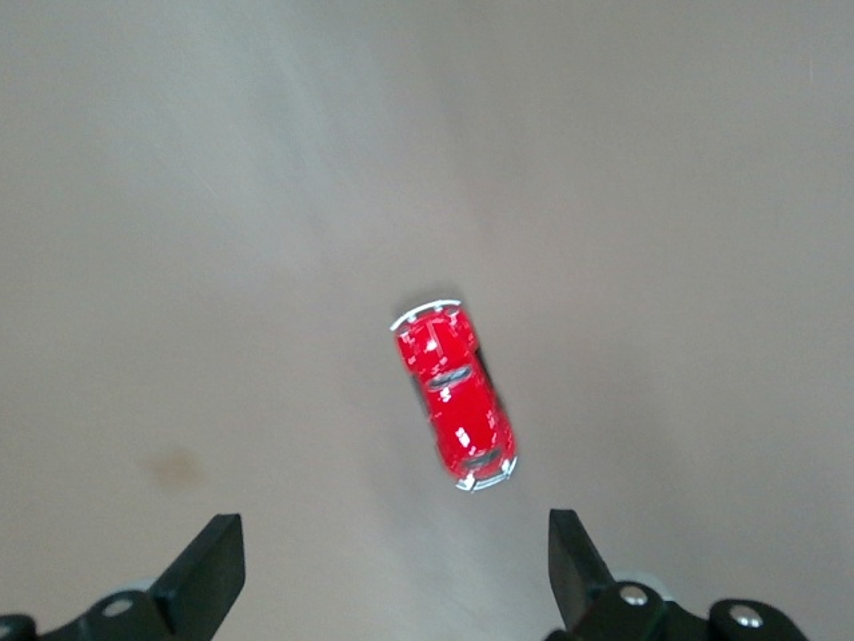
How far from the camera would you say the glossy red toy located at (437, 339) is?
11.9 inches
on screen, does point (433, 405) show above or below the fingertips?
above
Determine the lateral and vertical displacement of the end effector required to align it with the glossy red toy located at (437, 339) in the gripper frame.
right by 0.5 inches and up by 1.7 inches
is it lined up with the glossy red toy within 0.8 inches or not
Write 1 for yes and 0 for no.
0
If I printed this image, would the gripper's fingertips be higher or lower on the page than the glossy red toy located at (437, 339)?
lower
